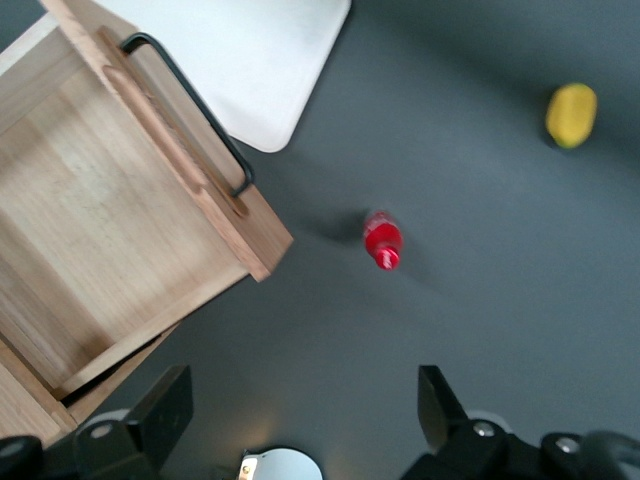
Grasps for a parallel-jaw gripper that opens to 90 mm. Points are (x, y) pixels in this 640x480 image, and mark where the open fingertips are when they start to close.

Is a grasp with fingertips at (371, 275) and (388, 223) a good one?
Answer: Yes

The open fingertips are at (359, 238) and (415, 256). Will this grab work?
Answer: Yes

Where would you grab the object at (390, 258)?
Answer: [[362, 263], [405, 234]]

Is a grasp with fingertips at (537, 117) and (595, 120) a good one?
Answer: Yes

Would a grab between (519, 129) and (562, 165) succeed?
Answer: No

